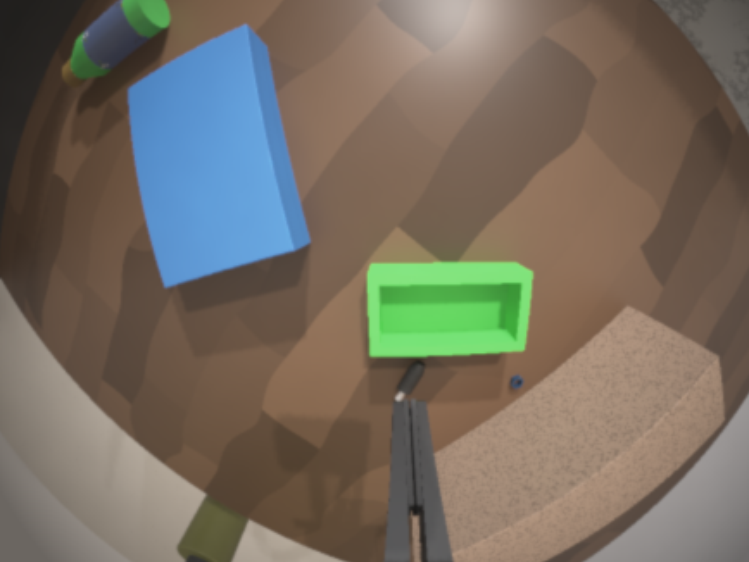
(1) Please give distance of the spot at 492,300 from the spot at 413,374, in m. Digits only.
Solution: 0.077
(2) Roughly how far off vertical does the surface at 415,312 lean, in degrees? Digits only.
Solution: 90
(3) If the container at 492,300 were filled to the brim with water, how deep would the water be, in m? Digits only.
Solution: 0.025
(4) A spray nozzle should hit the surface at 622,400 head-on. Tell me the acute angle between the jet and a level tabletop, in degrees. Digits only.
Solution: 0
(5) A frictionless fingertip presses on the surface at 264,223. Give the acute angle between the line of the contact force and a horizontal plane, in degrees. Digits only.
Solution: 90
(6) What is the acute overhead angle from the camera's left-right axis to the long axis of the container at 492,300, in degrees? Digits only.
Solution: 2
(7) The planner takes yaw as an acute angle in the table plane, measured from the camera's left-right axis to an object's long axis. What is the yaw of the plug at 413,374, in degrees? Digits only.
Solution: 64
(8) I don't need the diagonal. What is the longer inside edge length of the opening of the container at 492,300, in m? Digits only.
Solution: 0.088
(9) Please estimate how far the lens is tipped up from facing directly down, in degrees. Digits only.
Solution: 15
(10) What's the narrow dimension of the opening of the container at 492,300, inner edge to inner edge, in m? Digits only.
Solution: 0.040
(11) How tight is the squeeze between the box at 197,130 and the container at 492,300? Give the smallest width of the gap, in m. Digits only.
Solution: 0.044
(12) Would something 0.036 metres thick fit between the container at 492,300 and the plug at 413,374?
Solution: No.
